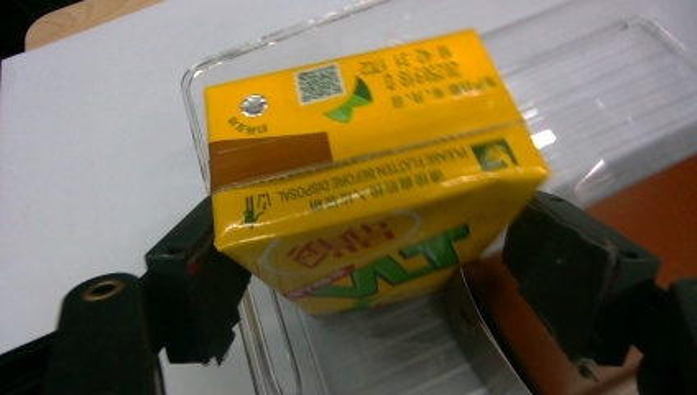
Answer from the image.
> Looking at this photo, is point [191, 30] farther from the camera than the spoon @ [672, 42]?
No spoon in view, so I can't say.
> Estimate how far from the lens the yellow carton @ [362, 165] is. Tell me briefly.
The camera is 6.7 cm from the yellow carton @ [362, 165].
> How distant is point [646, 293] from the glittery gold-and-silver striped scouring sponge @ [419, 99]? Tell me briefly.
This image doesn't seem to have a glittery gold-and-silver striped scouring sponge in it.
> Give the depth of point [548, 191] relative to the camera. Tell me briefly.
Its depth is about 18.1 cm.
